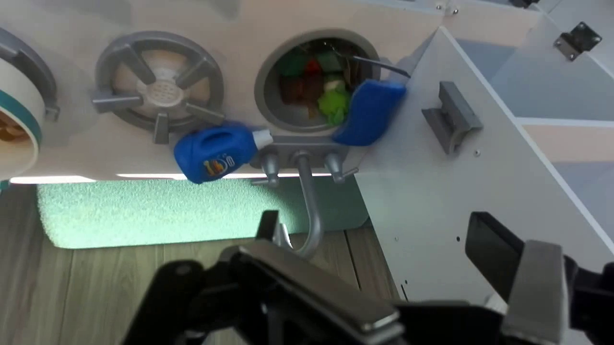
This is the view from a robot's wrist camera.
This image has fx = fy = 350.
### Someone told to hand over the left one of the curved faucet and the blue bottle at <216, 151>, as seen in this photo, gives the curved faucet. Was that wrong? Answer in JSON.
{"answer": "yes"}

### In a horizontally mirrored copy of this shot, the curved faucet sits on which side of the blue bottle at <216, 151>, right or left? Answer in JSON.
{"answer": "left"}

